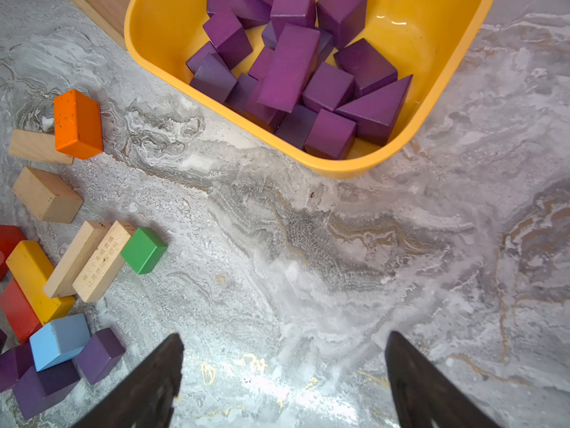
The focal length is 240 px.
Rotate this picture by 180°. Which side is the yellow bar on relative to the green cube at pixel x=143, y=251, right or left?

right

Would the yellow bar be right of centre in a horizontally flipped copy of this image?

yes

A scanner reads this picture one horizontal line at a time, beginning with the bottom line. Which of the light-blue block at pixel x=57, y=342 or the green cube at pixel x=143, y=251 does it reach first?

the light-blue block

Listing them left to right as the camera sees them, which should I name first, the green cube at pixel x=143, y=251 or the light-blue block at pixel x=57, y=342?

the light-blue block

After a quarter turn clockwise of the image, which of the yellow bar or the light-blue block at pixel x=57, y=342 lies closer to the right edge?

the yellow bar

